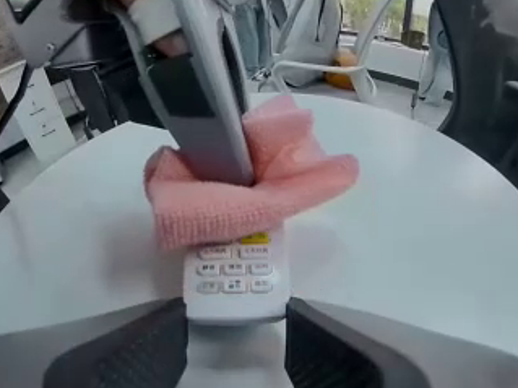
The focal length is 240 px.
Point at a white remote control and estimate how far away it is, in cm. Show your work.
Pixel: (234, 270)
Endpoints: (184, 282), (287, 272)
Size in the image = √((287 - 184)² + (282 - 272)²) = 103 px
True size ≈ 5.0 cm
Depth = focal length × true size / size in the image = 240 × 5.0 / 103 = 11.7 cm
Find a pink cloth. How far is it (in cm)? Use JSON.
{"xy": [244, 185], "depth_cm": 12.9}
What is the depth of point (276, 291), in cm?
11.0
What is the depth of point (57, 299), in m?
0.129
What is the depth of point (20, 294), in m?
0.130
